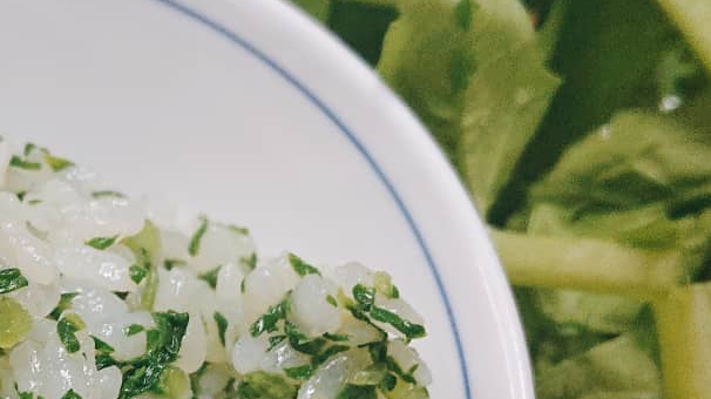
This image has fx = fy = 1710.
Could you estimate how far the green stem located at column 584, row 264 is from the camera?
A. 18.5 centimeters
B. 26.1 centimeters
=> A
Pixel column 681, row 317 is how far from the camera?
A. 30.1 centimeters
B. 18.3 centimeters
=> B
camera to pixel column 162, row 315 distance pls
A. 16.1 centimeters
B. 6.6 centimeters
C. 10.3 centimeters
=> A
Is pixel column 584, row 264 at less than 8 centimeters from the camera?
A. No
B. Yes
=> A
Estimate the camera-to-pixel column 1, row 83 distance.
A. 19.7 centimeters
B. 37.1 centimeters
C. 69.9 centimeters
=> A
